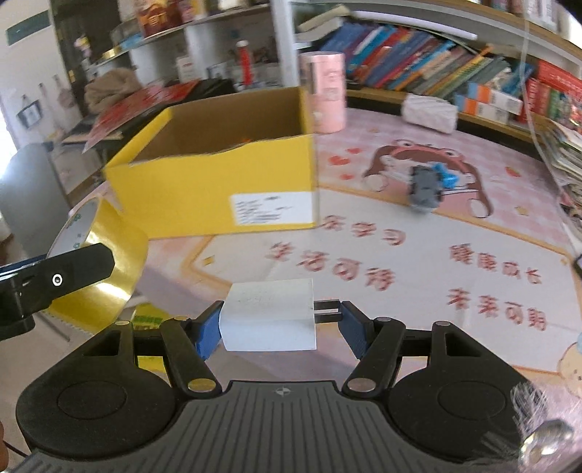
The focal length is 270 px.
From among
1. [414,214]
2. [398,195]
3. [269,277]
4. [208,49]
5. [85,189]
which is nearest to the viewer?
[269,277]

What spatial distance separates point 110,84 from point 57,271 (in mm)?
1284

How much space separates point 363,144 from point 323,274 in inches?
12.03

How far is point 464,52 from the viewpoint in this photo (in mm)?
433

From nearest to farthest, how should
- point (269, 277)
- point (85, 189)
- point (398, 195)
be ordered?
point (269, 277)
point (398, 195)
point (85, 189)

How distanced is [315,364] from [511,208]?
37.7 centimetres

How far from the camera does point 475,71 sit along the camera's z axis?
1.443ft

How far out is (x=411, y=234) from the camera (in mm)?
295

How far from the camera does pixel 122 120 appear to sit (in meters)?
0.744

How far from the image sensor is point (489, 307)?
0.211 m

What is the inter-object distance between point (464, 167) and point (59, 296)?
54.8cm

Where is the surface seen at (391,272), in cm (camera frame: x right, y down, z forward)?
(11.4, 3.2, 26.2)

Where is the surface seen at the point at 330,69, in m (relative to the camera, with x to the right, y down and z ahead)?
(0.091, -0.313, 0.418)

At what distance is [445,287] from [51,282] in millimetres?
317

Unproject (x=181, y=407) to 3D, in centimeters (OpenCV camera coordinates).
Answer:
(-2.2, 3.7, 4.9)

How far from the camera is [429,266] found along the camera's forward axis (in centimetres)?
25.9

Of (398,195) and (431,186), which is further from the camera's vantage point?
(398,195)

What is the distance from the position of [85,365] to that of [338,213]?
31.7 centimetres

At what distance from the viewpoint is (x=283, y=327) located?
0.374 feet

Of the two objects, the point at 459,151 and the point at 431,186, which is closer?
the point at 431,186

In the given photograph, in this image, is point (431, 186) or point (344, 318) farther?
point (431, 186)

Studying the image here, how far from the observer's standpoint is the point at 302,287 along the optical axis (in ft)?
0.440

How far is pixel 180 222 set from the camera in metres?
0.316
